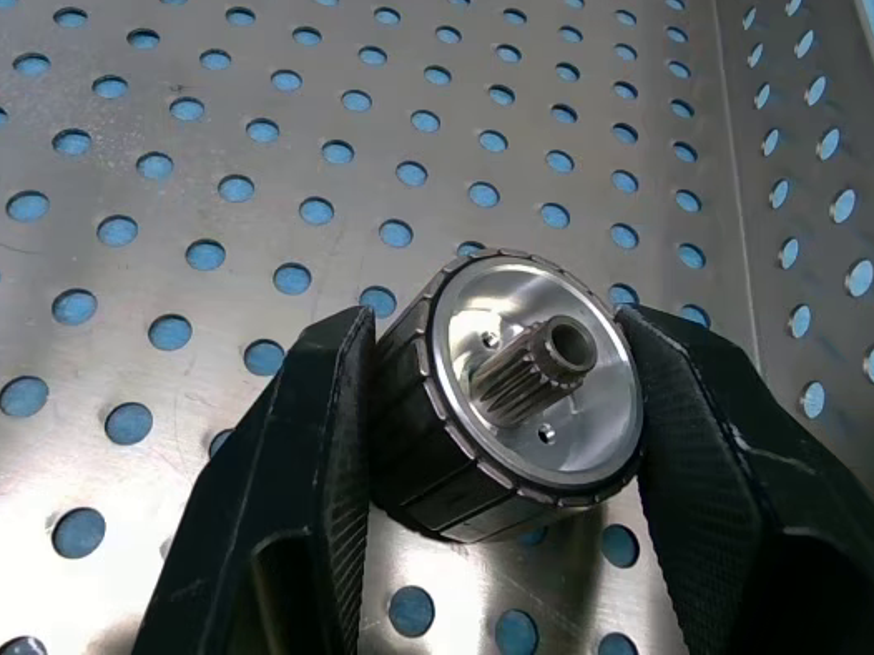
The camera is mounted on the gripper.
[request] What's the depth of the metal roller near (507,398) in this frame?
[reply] 8 cm.
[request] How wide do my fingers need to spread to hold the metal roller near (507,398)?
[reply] 4 cm.
